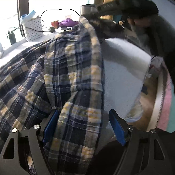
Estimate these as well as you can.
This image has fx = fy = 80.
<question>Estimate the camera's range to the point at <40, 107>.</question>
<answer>114 millimetres.</answer>
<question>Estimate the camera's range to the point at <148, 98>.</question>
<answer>961 millimetres.</answer>
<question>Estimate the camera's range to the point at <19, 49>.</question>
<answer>271 millimetres.</answer>
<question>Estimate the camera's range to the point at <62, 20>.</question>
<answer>389 millimetres.</answer>
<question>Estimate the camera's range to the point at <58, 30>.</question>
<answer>385 millimetres.</answer>
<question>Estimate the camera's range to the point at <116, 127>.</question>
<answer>79 millimetres.</answer>
